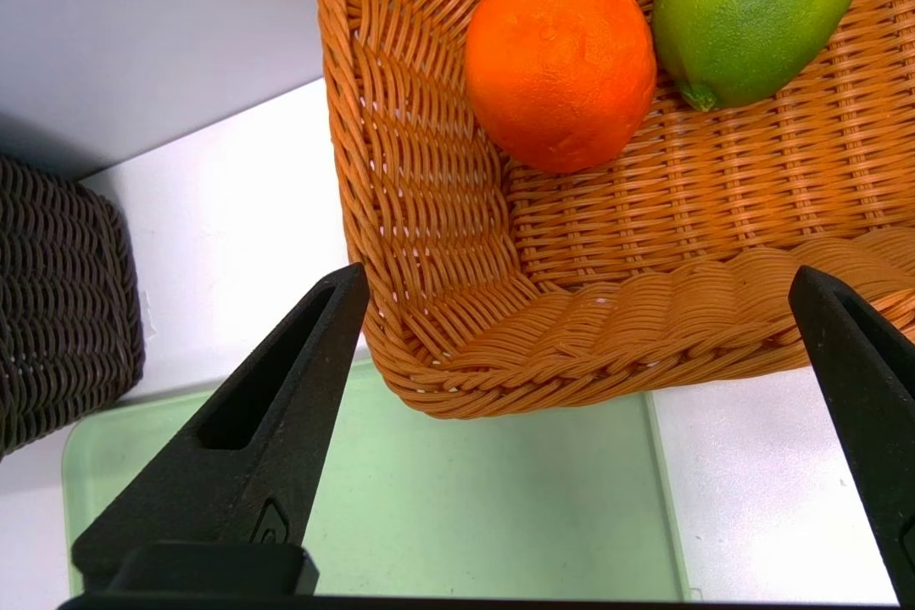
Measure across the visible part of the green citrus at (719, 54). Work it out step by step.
Physical size ≈ 5.4 cm
Edge pixels: (657, 54), (817, 54)
Apparent size = 817 - 657 = 160 px
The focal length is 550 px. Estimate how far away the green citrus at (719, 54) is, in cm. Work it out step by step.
Distance = focal length · physical size / apparent size = 550 · 5.4 / 160 = 18.6 cm
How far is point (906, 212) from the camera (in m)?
0.208
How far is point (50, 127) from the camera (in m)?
0.314
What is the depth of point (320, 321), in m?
0.097
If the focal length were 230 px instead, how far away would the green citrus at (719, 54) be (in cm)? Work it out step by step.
Distance = focal length · physical size / apparent size = 230 · 5.4 / 160 = 7.8 cm
